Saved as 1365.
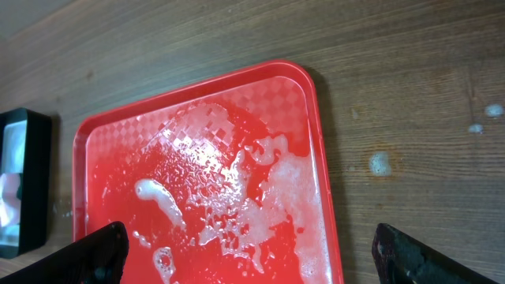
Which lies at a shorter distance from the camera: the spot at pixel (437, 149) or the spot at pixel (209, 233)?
It's the spot at pixel (437, 149).

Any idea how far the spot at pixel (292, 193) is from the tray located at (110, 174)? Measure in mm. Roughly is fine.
Estimated: 293 mm.

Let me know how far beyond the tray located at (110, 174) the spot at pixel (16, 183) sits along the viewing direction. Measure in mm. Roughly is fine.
85 mm.

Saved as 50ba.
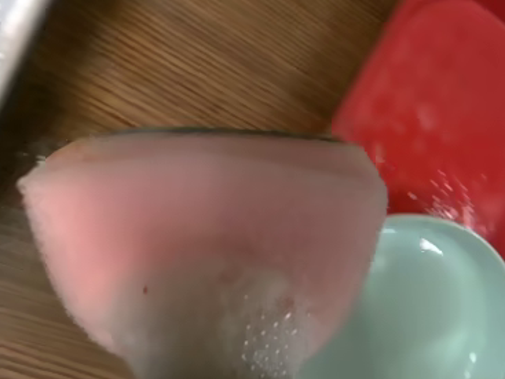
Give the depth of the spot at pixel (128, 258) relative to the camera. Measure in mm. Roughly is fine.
77 mm, roughly.

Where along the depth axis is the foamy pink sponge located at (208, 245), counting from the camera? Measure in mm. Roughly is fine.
The depth is 76 mm.

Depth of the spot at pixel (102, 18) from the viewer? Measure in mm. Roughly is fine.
It's roughly 179 mm from the lens.

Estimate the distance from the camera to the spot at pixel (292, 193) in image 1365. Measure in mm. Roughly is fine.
Looks like 280 mm.

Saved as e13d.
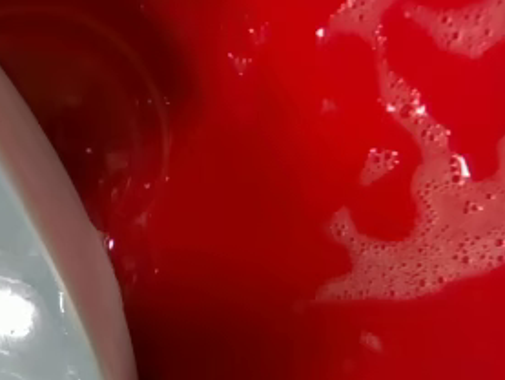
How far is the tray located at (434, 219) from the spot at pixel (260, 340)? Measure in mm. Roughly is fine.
About 28 mm.

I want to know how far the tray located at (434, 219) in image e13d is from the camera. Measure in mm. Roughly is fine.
Somewhere near 70 mm.

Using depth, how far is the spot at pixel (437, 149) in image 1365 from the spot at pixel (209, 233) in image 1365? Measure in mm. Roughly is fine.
About 261 mm.

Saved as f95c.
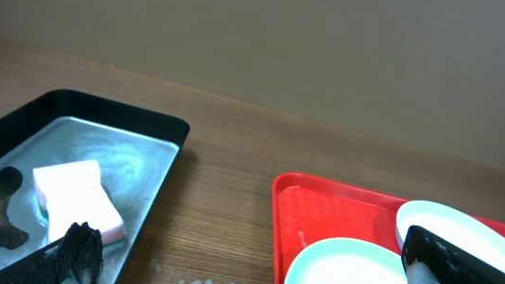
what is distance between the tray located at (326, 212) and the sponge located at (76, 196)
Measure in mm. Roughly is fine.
Estimated: 280 mm.

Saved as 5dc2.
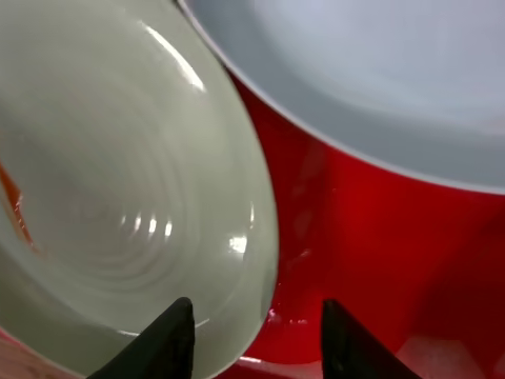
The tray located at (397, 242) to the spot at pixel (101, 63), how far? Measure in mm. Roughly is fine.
Straight line: 118 mm.

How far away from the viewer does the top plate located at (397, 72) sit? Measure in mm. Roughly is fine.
93 mm from the camera.

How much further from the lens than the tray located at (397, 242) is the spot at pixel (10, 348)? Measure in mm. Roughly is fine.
116 mm behind.

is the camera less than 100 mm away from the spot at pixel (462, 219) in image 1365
no

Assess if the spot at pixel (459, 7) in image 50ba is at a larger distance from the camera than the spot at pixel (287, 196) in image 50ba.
yes

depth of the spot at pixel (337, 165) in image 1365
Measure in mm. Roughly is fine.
267 mm.

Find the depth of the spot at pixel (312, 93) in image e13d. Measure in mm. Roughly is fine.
Roughly 68 mm from the viewpoint.

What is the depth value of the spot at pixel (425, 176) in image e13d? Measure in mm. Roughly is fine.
It's roughly 69 mm from the lens.

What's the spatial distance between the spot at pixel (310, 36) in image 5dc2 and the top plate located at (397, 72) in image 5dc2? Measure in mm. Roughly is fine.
About 26 mm, straight-line.

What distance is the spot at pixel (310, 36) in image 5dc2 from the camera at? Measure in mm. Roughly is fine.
Estimated at 96 mm.

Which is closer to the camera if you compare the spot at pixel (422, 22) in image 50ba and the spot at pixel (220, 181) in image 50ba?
I'd say the spot at pixel (220, 181) in image 50ba.

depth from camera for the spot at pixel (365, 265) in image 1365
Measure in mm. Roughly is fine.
Somewhere near 246 mm.

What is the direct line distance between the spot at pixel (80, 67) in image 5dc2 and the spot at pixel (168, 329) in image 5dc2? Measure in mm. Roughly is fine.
Just about 100 mm.

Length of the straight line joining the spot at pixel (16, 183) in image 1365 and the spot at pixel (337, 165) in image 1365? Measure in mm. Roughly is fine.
They're about 587 mm apart.

